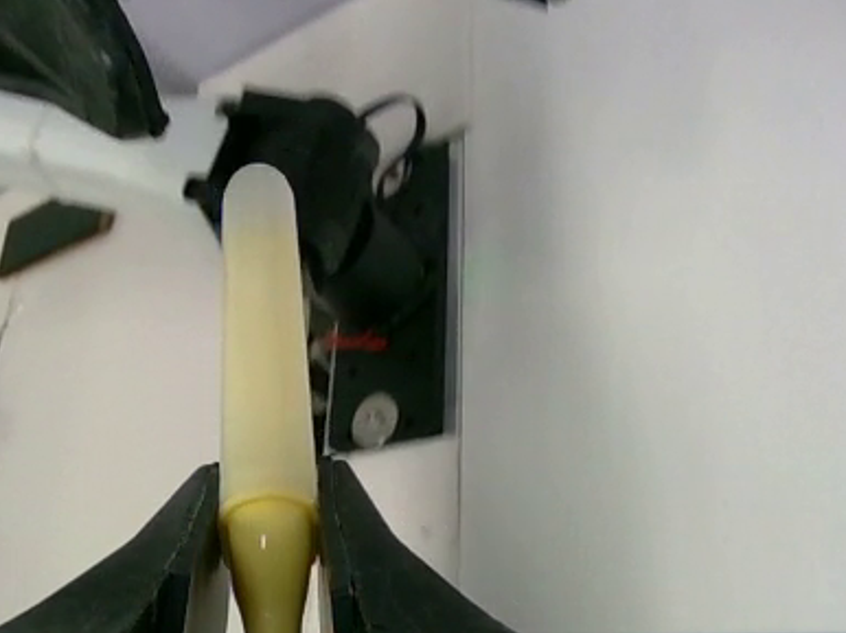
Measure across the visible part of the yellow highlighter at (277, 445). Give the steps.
Actual size ≈ 1.3 cm
Endpoints: (222, 445), (312, 445)
Size in pixels = 312 - 222 = 90 px
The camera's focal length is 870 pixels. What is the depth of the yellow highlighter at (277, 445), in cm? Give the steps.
Depth = focal length × actual size / size in pixels = 870 × 1.3 / 90 = 12.6 cm
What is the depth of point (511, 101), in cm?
52.4
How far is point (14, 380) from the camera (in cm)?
78.1
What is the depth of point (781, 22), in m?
0.43
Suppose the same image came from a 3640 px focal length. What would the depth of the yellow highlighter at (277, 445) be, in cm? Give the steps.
Depth = focal length × actual size / size in pixels = 3640 × 1.3 / 90 = 52.6 cm
